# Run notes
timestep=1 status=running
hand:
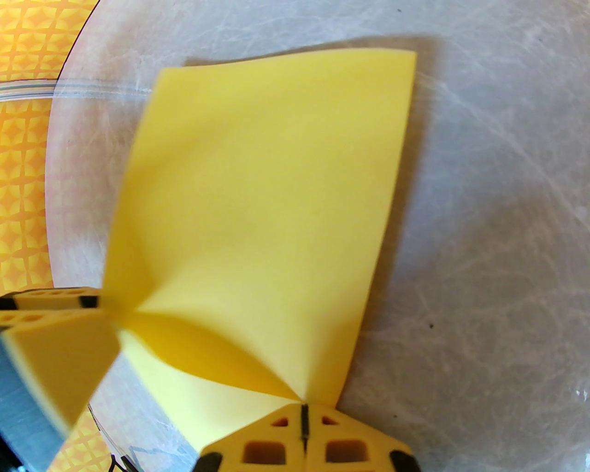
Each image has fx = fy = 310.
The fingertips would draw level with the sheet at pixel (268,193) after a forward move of 2.2 cm.
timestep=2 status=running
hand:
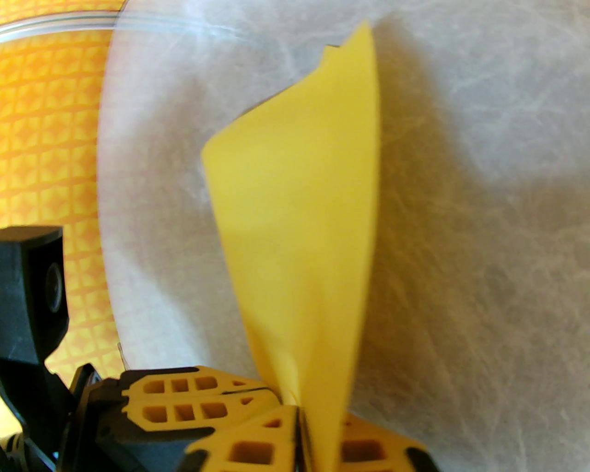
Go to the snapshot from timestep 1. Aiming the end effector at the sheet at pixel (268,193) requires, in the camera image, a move up.
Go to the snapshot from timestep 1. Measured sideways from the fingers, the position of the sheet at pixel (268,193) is 1.0 cm left.
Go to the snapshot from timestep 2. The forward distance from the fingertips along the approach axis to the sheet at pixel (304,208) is 3.2 cm.
